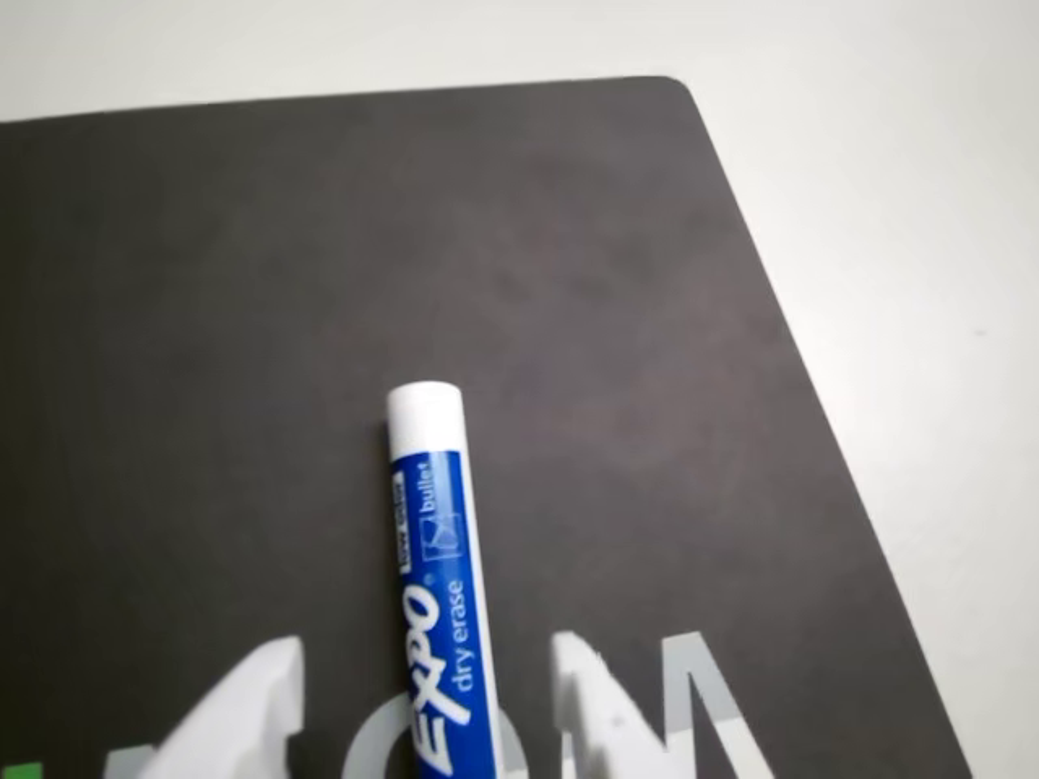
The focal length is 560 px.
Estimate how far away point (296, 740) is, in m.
0.112
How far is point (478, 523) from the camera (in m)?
0.129
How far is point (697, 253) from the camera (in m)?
0.158
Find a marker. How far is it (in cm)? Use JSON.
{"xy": [452, 693], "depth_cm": 10.4}
